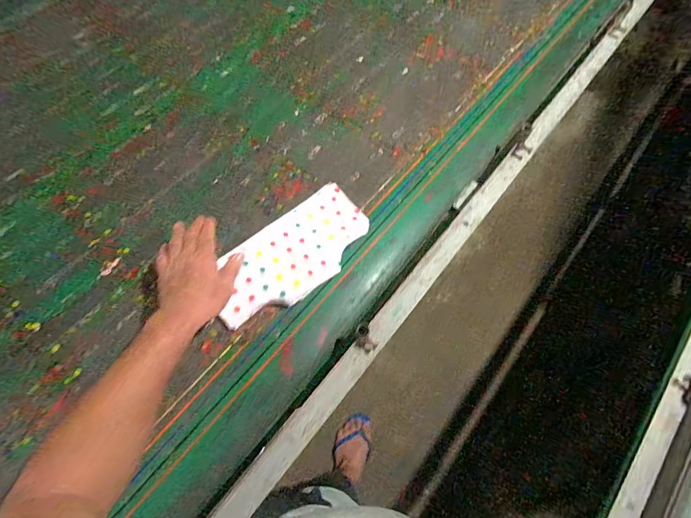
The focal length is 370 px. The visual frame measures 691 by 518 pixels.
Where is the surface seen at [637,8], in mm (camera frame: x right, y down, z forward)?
(805, -691, 1011)

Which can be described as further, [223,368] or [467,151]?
[467,151]

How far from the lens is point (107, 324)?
0.61 m

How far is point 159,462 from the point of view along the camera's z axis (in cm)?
52.4

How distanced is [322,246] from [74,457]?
42.1cm

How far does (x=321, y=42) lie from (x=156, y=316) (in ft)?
2.56

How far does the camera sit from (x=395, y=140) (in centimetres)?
77.0

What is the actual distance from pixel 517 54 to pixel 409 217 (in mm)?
561

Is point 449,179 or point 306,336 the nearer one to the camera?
point 306,336

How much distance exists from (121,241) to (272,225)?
26.2 centimetres

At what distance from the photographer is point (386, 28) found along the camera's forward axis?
958 mm

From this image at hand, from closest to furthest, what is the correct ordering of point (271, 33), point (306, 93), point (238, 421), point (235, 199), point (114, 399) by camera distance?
point (114, 399)
point (238, 421)
point (235, 199)
point (306, 93)
point (271, 33)

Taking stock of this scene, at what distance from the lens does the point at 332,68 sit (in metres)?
0.88

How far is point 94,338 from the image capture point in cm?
59.7

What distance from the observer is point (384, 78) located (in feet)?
2.85

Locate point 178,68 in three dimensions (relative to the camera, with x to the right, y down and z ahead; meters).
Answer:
(-0.393, -0.447, 0.862)

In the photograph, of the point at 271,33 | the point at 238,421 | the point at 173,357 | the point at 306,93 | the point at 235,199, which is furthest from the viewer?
the point at 271,33

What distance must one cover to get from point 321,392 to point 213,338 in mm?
194

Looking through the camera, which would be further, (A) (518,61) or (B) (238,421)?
(A) (518,61)

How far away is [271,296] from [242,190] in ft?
0.78

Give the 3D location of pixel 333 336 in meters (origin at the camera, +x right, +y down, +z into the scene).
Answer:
(-0.020, 0.129, 0.615)

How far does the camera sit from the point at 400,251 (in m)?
0.67

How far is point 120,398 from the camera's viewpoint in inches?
16.62
